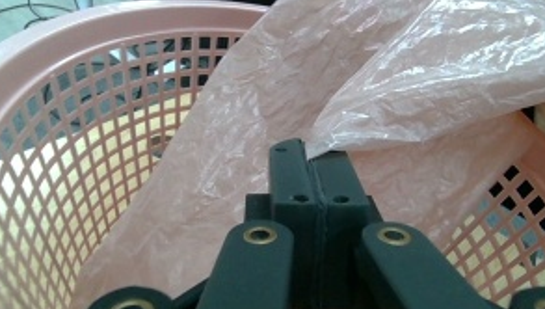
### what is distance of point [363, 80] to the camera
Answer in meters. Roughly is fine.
0.14 meters

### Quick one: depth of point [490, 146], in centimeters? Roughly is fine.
18 centimeters

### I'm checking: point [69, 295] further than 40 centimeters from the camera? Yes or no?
No

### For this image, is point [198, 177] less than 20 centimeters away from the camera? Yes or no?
Yes

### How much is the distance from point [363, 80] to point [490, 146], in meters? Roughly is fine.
0.08 meters

